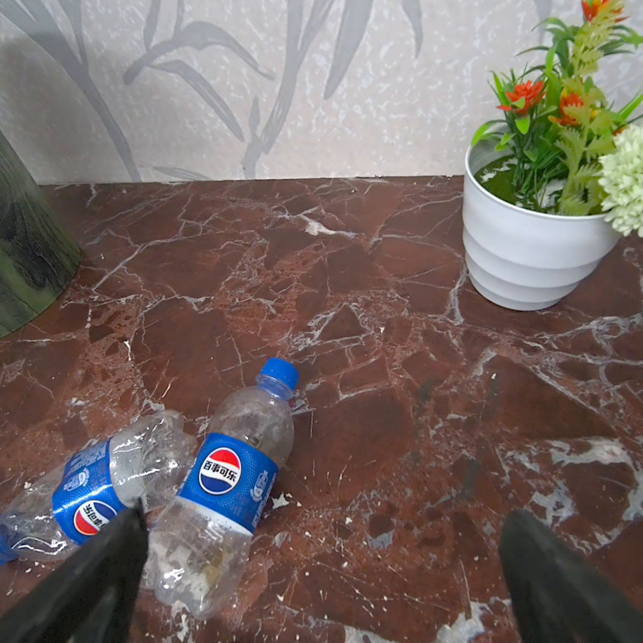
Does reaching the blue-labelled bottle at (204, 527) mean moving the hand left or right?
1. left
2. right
1
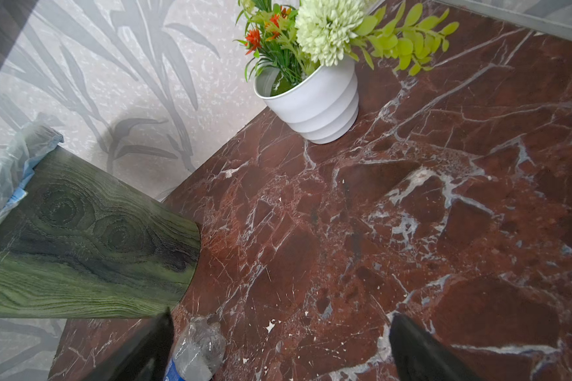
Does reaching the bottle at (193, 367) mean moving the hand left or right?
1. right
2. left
2
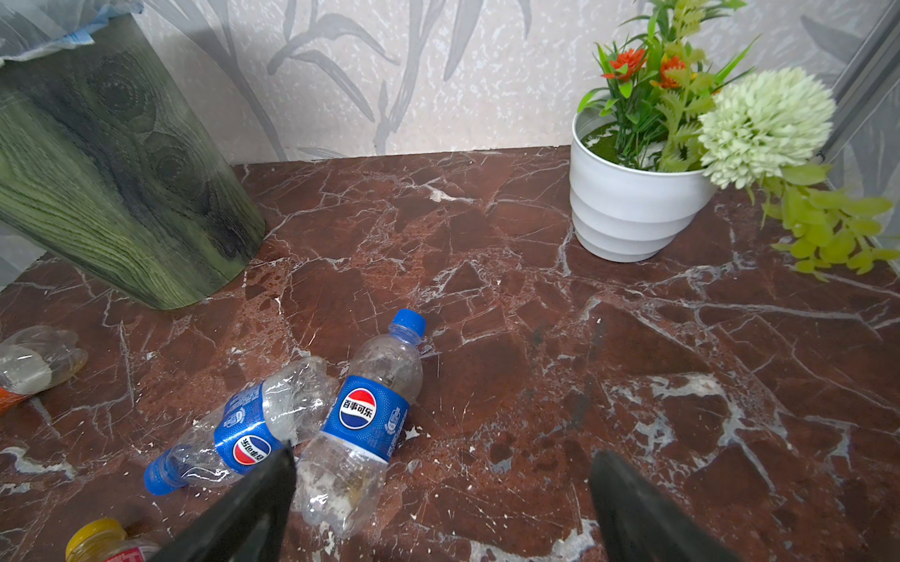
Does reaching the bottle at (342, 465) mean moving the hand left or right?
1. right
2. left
2
